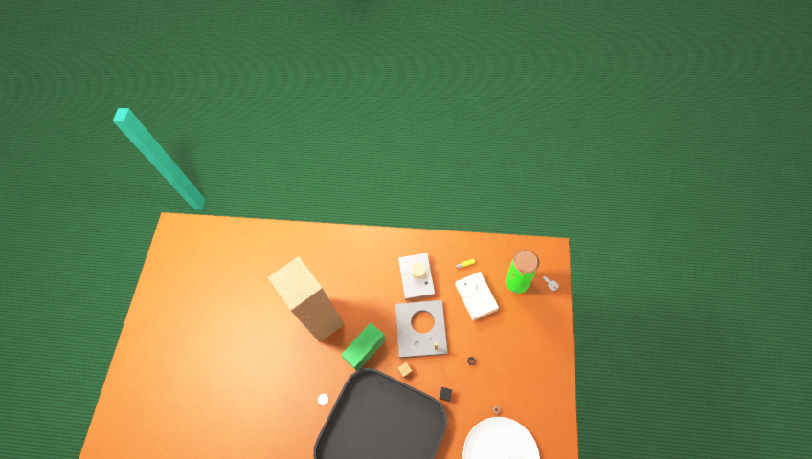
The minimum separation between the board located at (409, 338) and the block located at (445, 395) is 0.07 m.
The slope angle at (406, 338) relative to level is 0°.
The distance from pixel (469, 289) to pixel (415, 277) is 0.12 m.
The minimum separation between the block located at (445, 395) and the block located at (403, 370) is 0.07 m.
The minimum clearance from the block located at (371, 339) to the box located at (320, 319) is 0.05 m.
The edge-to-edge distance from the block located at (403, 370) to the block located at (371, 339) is 0.06 m.
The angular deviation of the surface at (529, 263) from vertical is 90°.
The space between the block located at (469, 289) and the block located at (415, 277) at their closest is 0.05 m.
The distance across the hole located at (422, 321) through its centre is 0.05 m.
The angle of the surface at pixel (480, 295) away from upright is 90°.
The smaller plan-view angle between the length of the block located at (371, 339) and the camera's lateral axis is 49°.
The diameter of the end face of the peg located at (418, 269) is 0.03 m.
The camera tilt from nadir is 26°.
